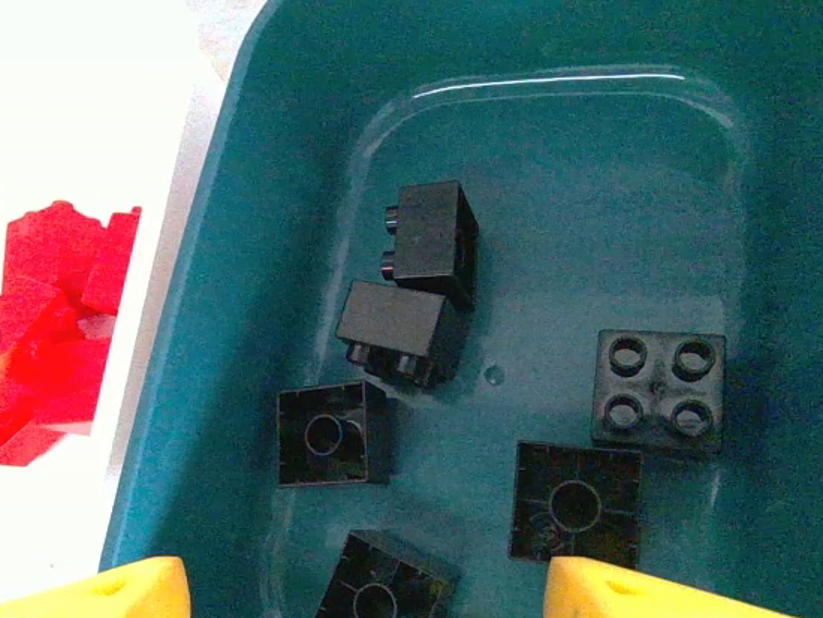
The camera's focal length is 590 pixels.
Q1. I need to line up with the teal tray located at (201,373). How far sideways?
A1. 1.9 inches left

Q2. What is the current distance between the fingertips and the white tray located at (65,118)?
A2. 11.4 inches

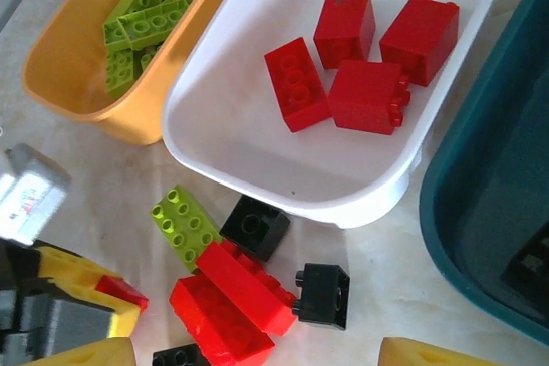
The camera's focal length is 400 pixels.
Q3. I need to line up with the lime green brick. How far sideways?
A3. 1.9 inches left

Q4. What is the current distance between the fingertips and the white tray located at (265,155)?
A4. 8.2 inches

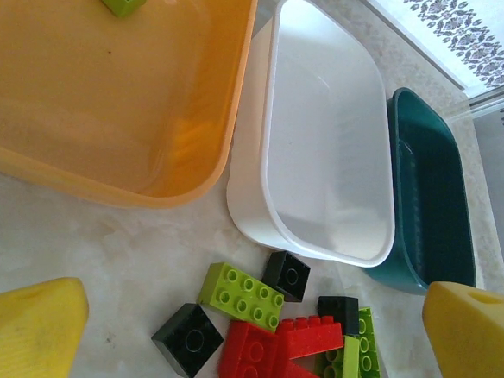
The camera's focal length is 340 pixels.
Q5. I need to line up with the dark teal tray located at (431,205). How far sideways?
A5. 9.6 inches right

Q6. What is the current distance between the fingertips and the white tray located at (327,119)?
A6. 13.2 inches

